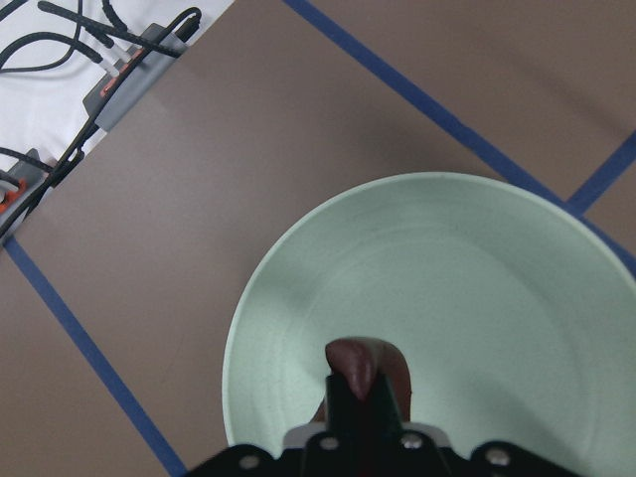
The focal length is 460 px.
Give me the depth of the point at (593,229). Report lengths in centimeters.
23.0

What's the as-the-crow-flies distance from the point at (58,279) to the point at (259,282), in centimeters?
14.6

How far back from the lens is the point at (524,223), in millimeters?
220

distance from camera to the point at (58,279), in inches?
11.4

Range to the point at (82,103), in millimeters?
384

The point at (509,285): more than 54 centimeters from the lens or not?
Nope.

